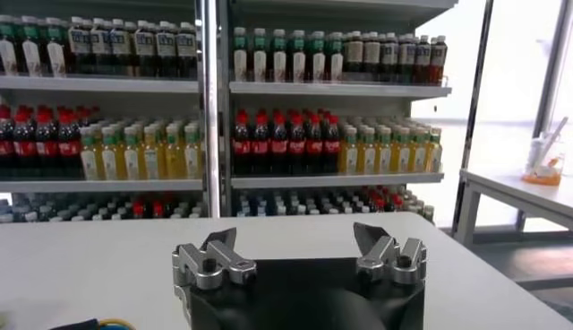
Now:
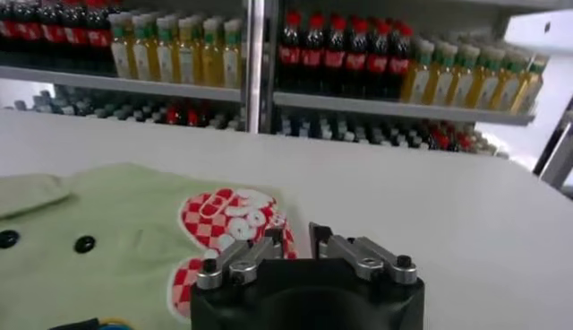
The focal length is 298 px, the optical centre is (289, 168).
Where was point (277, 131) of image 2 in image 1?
[238, 211]
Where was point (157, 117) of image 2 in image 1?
[122, 211]
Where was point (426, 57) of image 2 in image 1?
[352, 138]
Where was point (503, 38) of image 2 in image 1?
[409, 117]
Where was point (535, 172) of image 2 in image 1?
[455, 219]
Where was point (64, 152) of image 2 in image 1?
[63, 251]
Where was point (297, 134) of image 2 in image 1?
[256, 212]
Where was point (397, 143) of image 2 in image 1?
[343, 209]
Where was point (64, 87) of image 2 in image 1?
[26, 194]
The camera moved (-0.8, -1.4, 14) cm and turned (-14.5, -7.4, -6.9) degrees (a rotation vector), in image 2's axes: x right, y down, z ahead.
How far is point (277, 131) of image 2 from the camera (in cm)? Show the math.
Same point in image 1: (238, 211)
Lens distortion: small
With the camera's turn undone = (238, 211) rotated by (14.5, 7.4, 6.9) degrees = (277, 131)
Parallax in x = 277 - 277 = 0 px, too small to triangulate
Estimated depth ≈ 115.7 cm
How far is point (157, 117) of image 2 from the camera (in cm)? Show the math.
Same point in image 1: (122, 211)
Lens distortion: small
With the camera's turn undone = (122, 211) rotated by (14.5, 7.4, 6.9) degrees = (170, 118)
Parallax in x = 170 - 157 = 13 px
Pixels from centre = 170 - 289 = -119 px
Depth = (focal length · move right - pixels from centre · move ahead) / parallax = (298 · (-0.8) - (-119) · 14) / 13 = (-238.4 - (-1666)) / 13 = 1427.6 / 13 = 109.8 cm
